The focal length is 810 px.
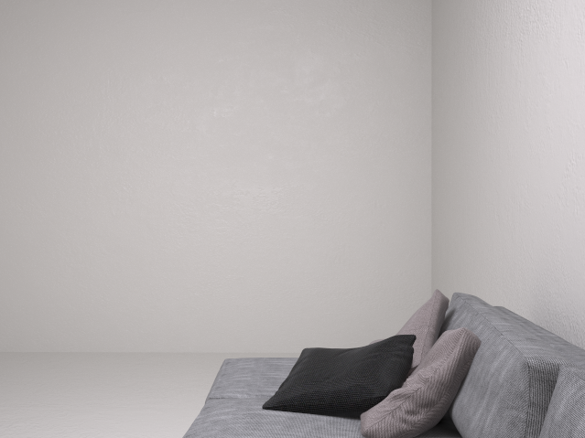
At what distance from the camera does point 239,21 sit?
20.9 feet

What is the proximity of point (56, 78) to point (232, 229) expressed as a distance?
72.1 inches

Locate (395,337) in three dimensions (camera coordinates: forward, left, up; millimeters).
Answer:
(2554, -328, -377)

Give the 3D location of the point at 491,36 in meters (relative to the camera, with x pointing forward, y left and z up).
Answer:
(3.81, -0.93, 0.85)

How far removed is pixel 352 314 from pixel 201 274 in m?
1.23

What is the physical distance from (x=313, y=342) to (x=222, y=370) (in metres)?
3.39

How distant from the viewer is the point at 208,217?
6376 mm

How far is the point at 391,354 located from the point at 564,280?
1.99 feet

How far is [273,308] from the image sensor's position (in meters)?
6.34

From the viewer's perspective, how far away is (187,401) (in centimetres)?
462

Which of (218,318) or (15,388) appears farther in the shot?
(218,318)

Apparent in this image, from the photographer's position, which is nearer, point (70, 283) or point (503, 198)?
point (503, 198)

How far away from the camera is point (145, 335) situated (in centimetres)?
640

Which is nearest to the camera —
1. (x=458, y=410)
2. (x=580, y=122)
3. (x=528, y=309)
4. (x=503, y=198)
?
(x=458, y=410)

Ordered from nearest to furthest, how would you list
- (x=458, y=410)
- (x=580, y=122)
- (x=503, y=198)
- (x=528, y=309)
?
(x=458, y=410) < (x=580, y=122) < (x=528, y=309) < (x=503, y=198)

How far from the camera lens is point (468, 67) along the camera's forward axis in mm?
4482

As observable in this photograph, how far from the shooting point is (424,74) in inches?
247

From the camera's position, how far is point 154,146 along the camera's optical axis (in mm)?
6400

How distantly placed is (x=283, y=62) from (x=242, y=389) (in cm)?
403

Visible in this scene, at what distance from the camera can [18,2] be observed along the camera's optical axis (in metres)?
6.47

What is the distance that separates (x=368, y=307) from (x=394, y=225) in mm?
672

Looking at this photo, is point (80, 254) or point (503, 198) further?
point (80, 254)

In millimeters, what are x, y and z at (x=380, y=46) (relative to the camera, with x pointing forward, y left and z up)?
(6298, -677, 1332)
